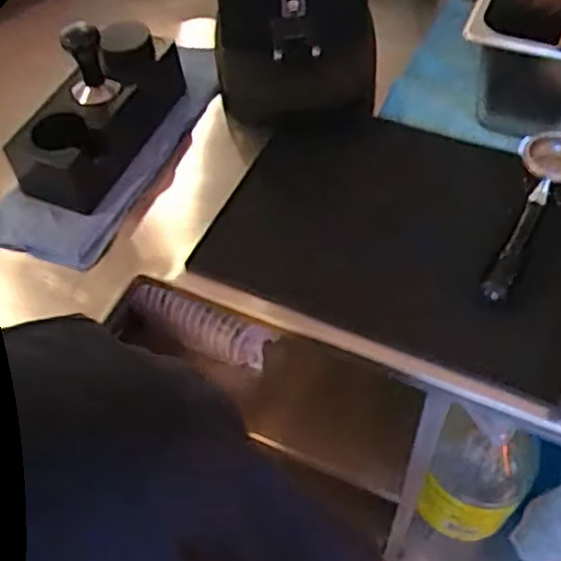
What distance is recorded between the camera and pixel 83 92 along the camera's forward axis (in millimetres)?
757

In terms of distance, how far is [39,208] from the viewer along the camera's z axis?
0.763 metres

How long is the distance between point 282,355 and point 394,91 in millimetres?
468

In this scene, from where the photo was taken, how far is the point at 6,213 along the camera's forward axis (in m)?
0.751

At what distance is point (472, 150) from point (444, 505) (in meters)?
0.630

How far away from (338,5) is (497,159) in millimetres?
258

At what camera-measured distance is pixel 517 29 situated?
2.323ft

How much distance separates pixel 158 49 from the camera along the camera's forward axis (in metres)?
0.800

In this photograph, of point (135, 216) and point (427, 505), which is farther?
point (427, 505)

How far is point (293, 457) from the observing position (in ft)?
3.545

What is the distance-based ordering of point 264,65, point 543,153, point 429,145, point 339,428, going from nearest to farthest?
point 543,153 → point 429,145 → point 264,65 → point 339,428

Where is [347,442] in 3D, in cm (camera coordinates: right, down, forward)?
(11.1, 26.7, 108.3)

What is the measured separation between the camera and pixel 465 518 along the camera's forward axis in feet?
3.699

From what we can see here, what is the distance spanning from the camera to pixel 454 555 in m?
1.273

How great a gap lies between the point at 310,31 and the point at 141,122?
0.773ft

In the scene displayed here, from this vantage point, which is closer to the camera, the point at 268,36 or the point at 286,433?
the point at 268,36

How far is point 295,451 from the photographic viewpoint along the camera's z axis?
1.095m

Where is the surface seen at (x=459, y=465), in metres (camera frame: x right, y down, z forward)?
(0.326, 0.337, 1.196)

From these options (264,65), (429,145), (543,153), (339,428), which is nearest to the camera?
(543,153)

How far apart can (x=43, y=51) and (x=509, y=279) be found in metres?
0.558

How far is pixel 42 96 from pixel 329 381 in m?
0.614

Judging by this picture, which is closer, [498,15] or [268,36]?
[498,15]

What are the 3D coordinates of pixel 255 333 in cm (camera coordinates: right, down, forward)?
(-4.0, 8.6, 104.9)
